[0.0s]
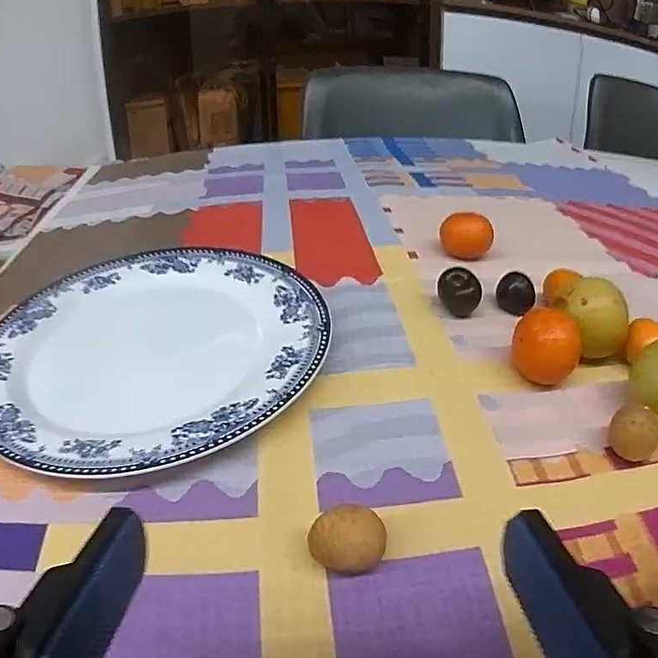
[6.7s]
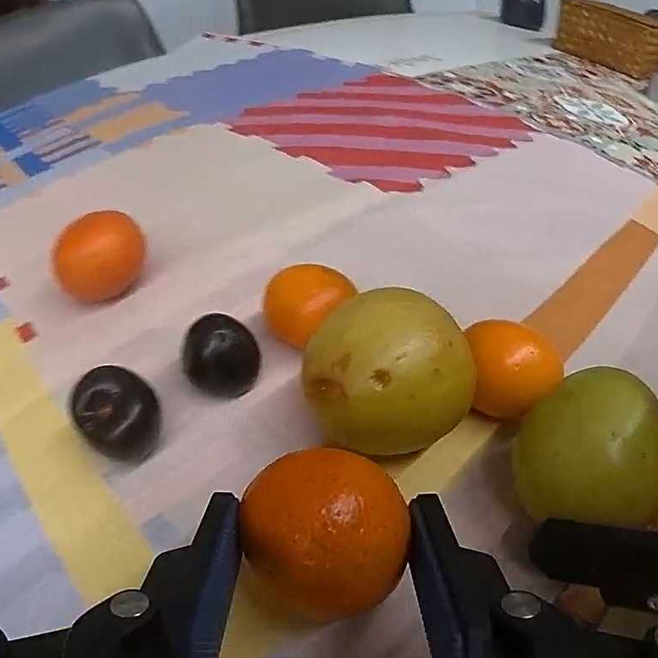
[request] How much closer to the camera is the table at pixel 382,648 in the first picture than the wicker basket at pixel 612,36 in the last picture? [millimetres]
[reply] 398
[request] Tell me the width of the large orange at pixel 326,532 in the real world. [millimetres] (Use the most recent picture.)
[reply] 37
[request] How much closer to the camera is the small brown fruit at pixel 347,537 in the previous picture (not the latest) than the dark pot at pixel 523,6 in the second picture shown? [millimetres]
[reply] 544
